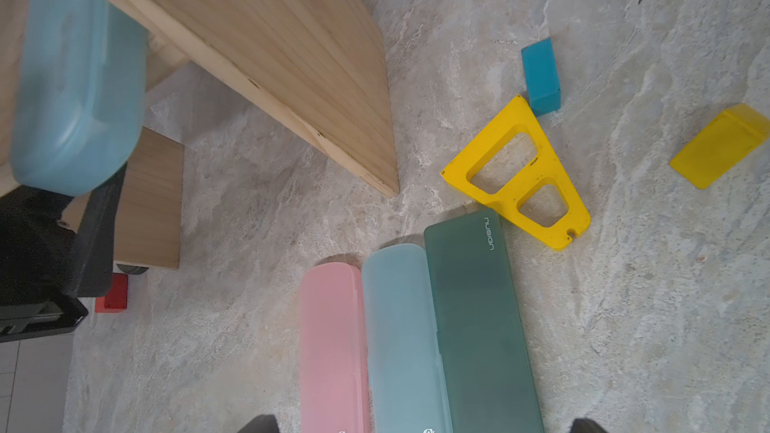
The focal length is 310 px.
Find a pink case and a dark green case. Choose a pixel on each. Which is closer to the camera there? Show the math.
Pink case: pixel (333, 367), depth ≈ 32.4 cm
Dark green case: pixel (481, 341), depth ≈ 25.5 cm
Depths: 25.5 < 32.4
Answer: dark green case
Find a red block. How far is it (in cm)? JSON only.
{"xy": [115, 307], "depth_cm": 50.2}
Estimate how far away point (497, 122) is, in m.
0.28
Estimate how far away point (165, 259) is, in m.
0.46
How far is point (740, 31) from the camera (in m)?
0.23
